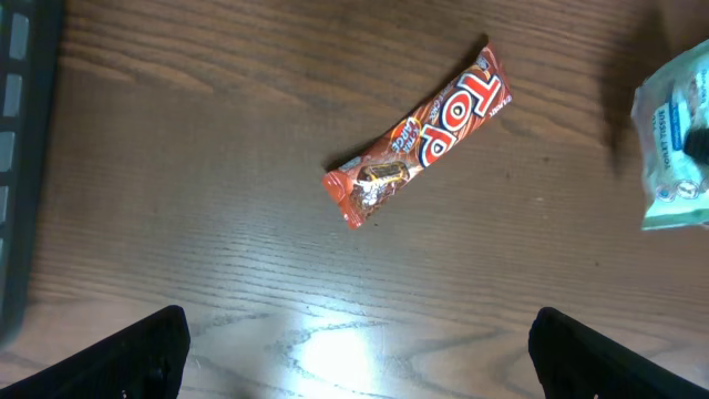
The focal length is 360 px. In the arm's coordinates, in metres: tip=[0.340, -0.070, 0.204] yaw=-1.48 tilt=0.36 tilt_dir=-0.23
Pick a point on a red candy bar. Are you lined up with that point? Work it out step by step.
Red candy bar: pixel (370, 177)
Where the gripper would land: (326, 211)
Gap right in the image ~ 0.033 m
Gap up in the image ~ 0.030 m
Image right, in the arm's axes = (cos(yaw), sin(yaw)) = (cos(-1.48), sin(-1.48)) = (0.091, -0.996)
Image up, in the arm's axes = (-sin(yaw), cos(yaw)) = (0.996, 0.091)
Move = gap right * image right + gap up * image up = 0.033 * (0.091, -0.996) + 0.030 * (0.996, 0.091) = (0.033, -0.030) m
Goal = tip + move = (0.340, -0.070) + (0.033, -0.030) = (0.373, -0.100) m
Length of the move = sqrt(0.033**2 + (-0.030)**2) = 0.045 m
Lined up (within 0.02 m)? 0.045 >= 0.02, so no
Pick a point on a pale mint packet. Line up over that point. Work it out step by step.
Pale mint packet: pixel (670, 106)
Where the gripper would land: (326, 211)
Gap right in the image ~ 0.233 m
Gap up in the image ~ 0.083 m
Image right, in the arm's axes = (cos(yaw), sin(yaw)) = (cos(-1.48), sin(-1.48)) = (0.091, -0.996)
Image up, in the arm's axes = (-sin(yaw), cos(yaw)) = (0.996, 0.091)
Move = gap right * image right + gap up * image up = 0.233 * (0.091, -0.996) + 0.083 * (0.996, 0.091) = (0.104, -0.225) m
Goal = tip + move = (0.340, -0.070) + (0.104, -0.225) = (0.444, -0.295) m
Length of the move = sqrt(0.104**2 + (-0.225)**2) = 0.248 m
Lined up to begin with (within 0.02 m)? 0.248 >= 0.02, so no
